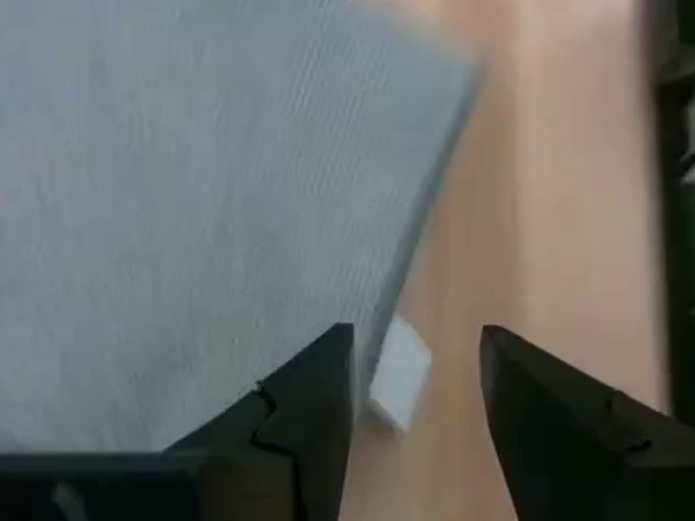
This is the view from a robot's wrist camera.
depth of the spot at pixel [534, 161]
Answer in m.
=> Approximately 0.170m.
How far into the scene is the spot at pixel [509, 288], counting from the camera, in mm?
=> 159mm.
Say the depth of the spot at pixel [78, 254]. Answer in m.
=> Close to 0.129m.
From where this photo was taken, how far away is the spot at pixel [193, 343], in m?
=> Estimated at 0.135m.
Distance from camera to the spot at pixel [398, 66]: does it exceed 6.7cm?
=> Yes
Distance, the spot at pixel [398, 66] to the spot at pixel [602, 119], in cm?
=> ~8.3cm
